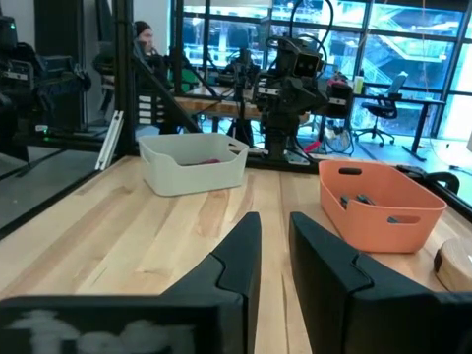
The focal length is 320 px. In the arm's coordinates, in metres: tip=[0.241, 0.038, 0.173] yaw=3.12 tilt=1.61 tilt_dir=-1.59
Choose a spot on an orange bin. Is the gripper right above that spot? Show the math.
Orange bin: pixel (386, 226)
Going straight down, the gripper lands: below the image
Gap right in the image ≈ 0.179 m
Gap up in the image ≈ 0.289 m
Image right, in the arm's axes = (cos(yaw), sin(yaw)) = (cos(3.12), sin(3.12)) = (-1.000, 0.022)
Image up, in the arm's axes = (-sin(yaw), cos(yaw)) = (-0.022, -1.000)
Move = gap right * image right + gap up * image up = 0.179 * (-1.000, 0.022) + 0.289 * (-0.022, -1.000) = (-0.185, -0.285) m
New position = tip + move = (0.241, 0.038) + (-0.185, -0.285) = (0.056, -0.247) m
Distance to move = sqrt((-0.185)^2 + (-0.285)^2) = 0.340 m
Lined up (within 0.02 m)? 0.340 >= 0.02, so no
